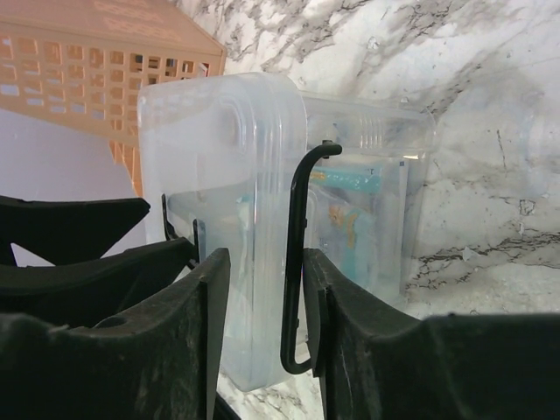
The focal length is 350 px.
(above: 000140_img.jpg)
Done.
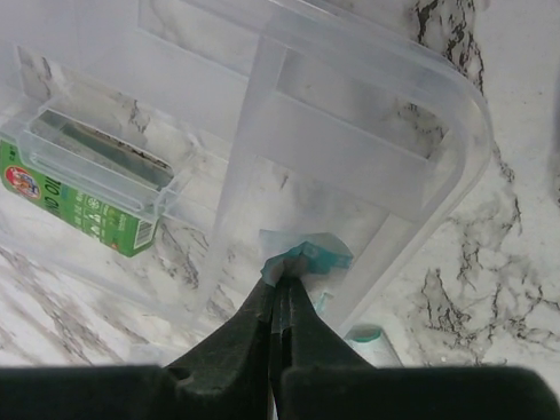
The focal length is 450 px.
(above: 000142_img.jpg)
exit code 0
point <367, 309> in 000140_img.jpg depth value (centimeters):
8
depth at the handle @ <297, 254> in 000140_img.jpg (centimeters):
15
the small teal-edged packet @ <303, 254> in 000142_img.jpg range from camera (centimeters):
14
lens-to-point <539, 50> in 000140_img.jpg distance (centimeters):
17
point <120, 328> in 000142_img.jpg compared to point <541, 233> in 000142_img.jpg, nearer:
point <541, 233> in 000142_img.jpg
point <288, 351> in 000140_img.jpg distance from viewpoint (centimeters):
16
